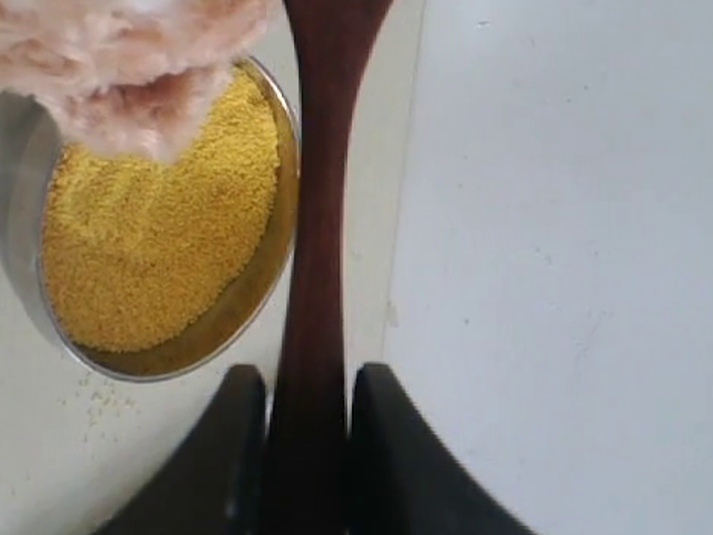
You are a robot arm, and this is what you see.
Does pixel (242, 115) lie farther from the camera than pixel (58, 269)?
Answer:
Yes
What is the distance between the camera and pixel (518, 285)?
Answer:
20.4 inches.
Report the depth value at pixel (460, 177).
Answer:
It's roughly 20.9 inches from the lens.
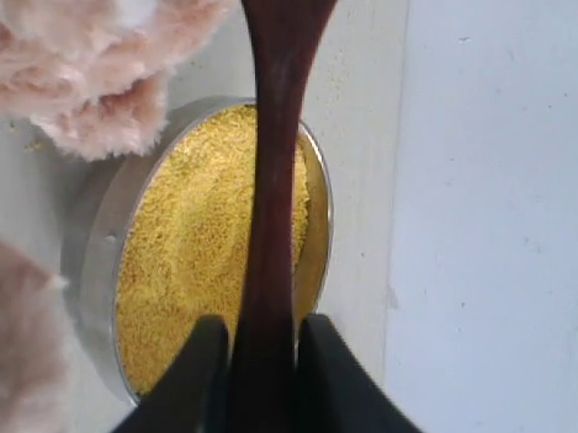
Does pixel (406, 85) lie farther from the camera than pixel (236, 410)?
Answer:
Yes
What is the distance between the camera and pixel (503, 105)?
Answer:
17.6 inches.
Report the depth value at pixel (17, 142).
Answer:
It's roughly 9.1 inches from the lens.
